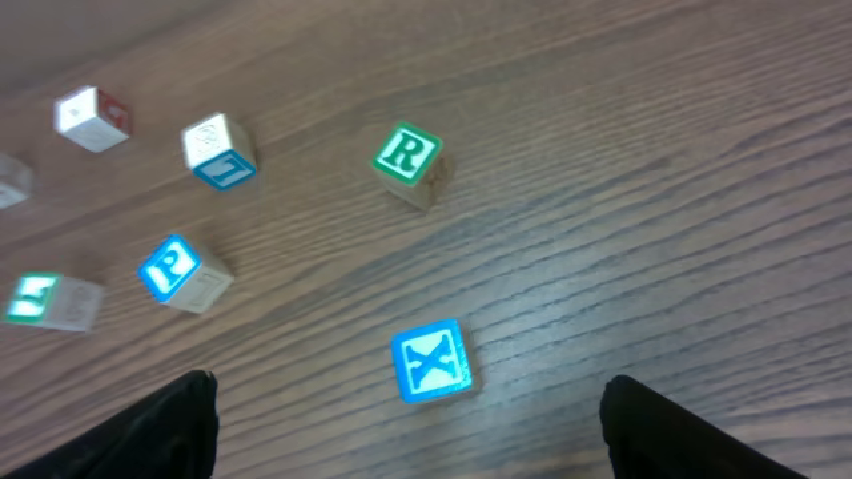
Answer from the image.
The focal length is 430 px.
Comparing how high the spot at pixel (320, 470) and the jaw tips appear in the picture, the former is lower.
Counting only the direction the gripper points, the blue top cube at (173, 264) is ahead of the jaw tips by 13.3 cm.
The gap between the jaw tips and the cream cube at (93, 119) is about 32.6 cm.
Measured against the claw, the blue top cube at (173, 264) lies left.
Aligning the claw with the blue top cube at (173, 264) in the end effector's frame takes 13.5 cm to the left and 3.9 cm down.
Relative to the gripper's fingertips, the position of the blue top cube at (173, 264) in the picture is higher.
